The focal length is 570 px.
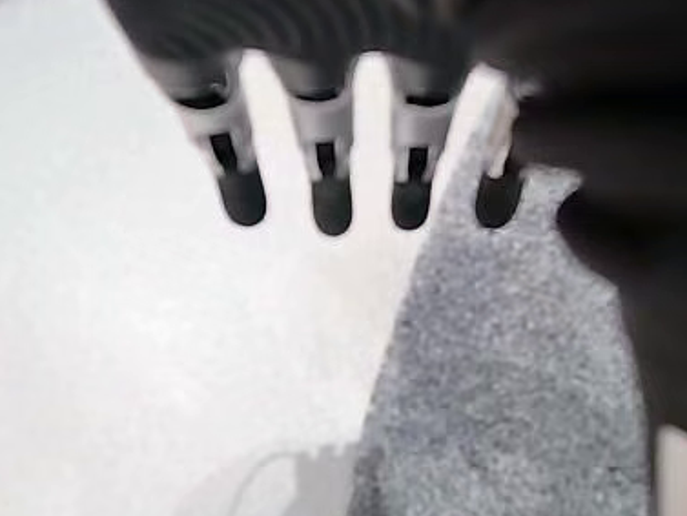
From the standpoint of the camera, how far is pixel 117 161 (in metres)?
0.802

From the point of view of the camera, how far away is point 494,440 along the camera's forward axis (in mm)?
541

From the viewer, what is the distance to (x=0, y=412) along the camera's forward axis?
0.649 meters

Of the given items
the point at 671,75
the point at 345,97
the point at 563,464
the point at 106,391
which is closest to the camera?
the point at 671,75

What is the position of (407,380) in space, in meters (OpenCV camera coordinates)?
(0.068, 0.128, 0.585)

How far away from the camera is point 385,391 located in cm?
58.3

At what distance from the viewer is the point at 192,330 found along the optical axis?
2.178 ft

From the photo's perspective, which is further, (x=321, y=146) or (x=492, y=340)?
(x=492, y=340)

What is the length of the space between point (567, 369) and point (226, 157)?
1.726ft

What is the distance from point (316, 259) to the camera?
685 millimetres

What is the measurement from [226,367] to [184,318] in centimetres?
8.4

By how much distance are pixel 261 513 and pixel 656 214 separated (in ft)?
1.870

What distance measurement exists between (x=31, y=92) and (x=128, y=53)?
14.7cm

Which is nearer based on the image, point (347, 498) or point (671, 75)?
point (671, 75)

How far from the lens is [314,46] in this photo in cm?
8.3

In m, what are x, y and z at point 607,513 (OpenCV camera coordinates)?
(0.250, 0.239, 0.494)

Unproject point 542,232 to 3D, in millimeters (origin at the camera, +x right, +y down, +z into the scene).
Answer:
(228, -28, 652)

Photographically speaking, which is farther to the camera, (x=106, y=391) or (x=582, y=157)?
(x=106, y=391)

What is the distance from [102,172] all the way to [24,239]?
0.131 metres

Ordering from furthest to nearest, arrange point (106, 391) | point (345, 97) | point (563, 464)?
1. point (106, 391)
2. point (563, 464)
3. point (345, 97)

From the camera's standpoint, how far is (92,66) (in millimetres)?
893

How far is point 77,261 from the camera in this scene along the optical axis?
734 mm
